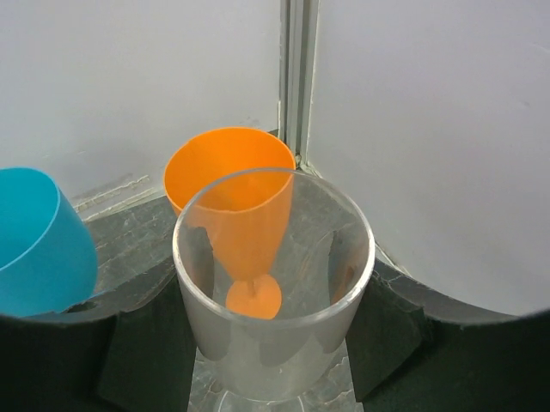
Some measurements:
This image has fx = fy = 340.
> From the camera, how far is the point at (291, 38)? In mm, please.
376 mm.
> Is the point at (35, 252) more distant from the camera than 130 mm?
Yes.
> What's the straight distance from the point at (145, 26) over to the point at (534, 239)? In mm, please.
367 mm.
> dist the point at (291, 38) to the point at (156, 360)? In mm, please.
376 mm.
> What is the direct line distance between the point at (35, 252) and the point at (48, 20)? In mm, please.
210 mm.
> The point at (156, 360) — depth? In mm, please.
80 mm.
